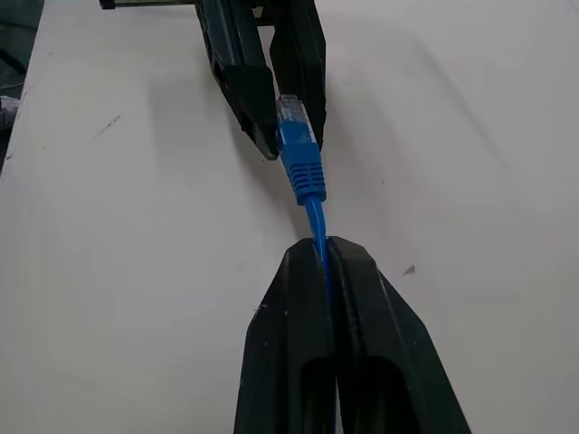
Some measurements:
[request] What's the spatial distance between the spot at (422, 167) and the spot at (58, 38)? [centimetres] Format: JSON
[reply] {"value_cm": 21.9}
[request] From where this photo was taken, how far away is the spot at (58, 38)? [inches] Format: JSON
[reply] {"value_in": 8.1}
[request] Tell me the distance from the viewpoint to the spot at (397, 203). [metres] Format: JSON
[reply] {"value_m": 0.170}
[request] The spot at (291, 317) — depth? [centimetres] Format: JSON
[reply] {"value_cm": 6.5}
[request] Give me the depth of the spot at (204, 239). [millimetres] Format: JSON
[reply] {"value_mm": 150}
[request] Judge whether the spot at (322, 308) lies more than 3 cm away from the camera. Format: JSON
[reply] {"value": true}
